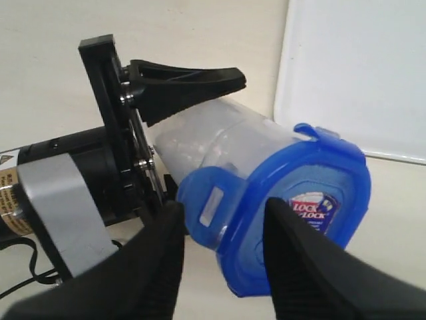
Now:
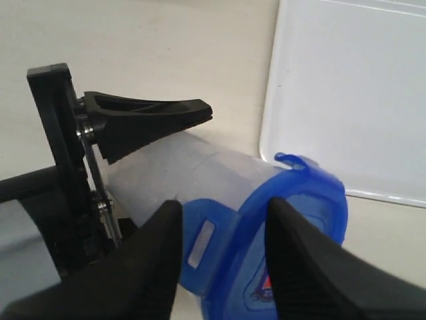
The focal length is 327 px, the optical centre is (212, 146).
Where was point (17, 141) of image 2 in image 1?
[64, 118]
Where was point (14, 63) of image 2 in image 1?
[59, 53]
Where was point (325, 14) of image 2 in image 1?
out of view
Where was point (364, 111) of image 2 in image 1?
[358, 82]
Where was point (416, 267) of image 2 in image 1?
[405, 218]
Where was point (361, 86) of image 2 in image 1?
[355, 60]
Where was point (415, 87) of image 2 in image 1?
[405, 60]
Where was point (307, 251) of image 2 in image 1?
on the gripper
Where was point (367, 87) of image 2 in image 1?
[361, 61]
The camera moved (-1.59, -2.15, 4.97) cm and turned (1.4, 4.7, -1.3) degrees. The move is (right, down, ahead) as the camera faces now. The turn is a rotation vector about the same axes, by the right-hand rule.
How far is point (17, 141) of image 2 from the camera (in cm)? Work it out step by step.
Same point in image 1: (64, 118)
Lens distortion: small
Corrected for the turn = (64, 118) rotated by (-1.4, -4.7, 1.3) degrees = (31, 121)
Disparity in y = 121 − 141 = -20 px
Pixels from centre = 121 − 146 = -25 px
Depth = (focal length × move down − pixels from centre × move ahead) / disparity = (327 × (-2.15) − (-25) × 4.97) / (-20) = (-703.05 − (-124.25)) / (-20) = -578.8 / (-20) = 28.9 cm
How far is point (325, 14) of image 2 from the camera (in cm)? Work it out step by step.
Same point in image 1: out of view, so can't triangulate
Estimated depth ≈ 30.8 cm
